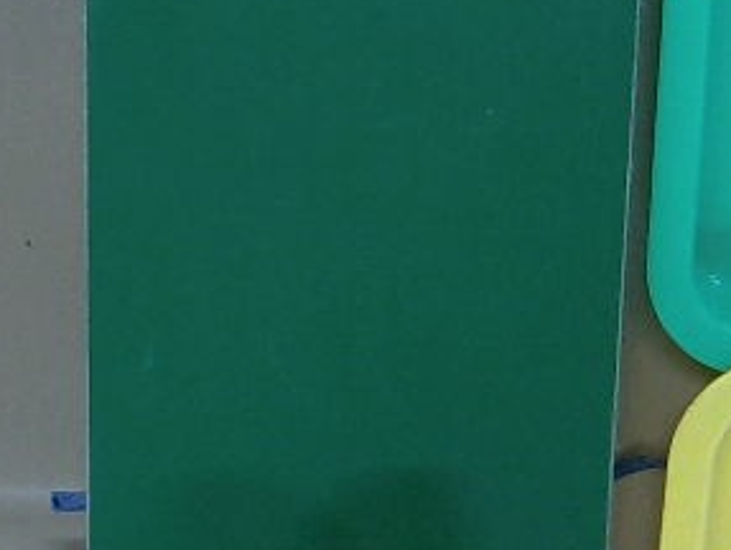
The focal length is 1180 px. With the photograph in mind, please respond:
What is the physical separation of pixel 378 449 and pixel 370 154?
84 mm

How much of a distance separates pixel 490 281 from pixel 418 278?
0.020 metres

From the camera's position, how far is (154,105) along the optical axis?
0.309 meters

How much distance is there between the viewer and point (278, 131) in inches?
12.41

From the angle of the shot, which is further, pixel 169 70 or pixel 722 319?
pixel 722 319

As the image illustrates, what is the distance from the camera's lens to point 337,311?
329 millimetres

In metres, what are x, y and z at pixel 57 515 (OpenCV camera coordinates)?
(-0.107, 0.084, 0.409)

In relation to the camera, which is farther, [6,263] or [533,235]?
[6,263]

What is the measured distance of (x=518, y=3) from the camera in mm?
314

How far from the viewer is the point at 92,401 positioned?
327 mm

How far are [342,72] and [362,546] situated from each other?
135 mm

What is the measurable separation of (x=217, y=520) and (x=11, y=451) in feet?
0.334

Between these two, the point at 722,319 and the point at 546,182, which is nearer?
the point at 546,182

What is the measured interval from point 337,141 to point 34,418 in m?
0.159

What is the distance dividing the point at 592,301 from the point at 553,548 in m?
0.073

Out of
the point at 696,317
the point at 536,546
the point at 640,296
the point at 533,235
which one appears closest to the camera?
the point at 533,235

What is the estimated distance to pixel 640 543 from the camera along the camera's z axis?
430mm

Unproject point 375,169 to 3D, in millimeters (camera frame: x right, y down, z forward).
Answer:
(3, -29, 321)

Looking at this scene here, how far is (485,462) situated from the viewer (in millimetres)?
344

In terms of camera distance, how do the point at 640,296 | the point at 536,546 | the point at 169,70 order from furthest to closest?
the point at 640,296 > the point at 536,546 > the point at 169,70

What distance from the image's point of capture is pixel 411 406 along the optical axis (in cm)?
33.8

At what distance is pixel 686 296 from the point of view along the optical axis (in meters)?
0.384

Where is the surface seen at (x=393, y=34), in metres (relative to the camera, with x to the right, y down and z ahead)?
(0.008, -0.064, 0.312)
